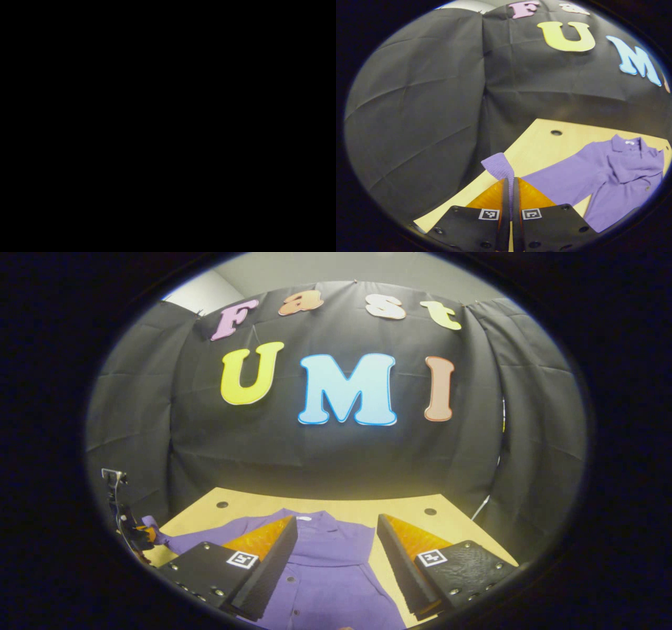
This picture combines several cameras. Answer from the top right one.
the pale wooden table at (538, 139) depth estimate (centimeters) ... 45
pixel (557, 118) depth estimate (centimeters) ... 63
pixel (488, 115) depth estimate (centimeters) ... 98
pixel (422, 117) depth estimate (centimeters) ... 51
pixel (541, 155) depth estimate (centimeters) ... 35
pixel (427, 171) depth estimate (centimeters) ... 51
